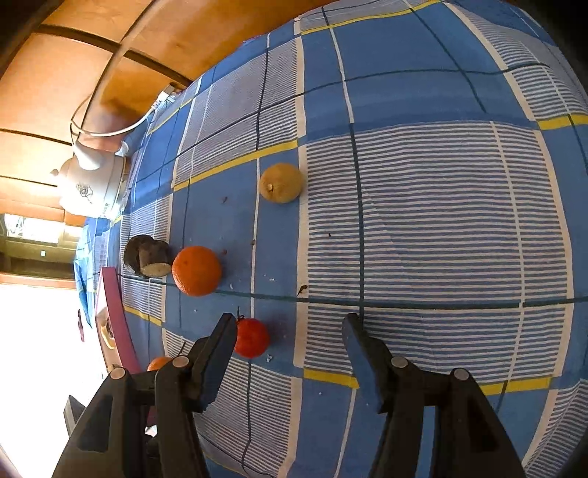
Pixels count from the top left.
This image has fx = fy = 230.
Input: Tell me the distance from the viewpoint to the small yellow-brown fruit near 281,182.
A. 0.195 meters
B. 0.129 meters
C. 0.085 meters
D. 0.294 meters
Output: B.
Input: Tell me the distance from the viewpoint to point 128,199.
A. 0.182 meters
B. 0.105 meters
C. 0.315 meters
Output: C.
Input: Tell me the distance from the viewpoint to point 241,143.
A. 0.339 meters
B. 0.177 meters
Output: B.
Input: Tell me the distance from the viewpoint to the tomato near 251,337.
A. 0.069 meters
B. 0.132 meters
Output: B.
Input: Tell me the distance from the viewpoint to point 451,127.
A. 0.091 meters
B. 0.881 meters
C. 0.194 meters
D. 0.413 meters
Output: A.
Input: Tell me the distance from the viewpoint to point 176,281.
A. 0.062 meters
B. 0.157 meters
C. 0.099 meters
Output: B.
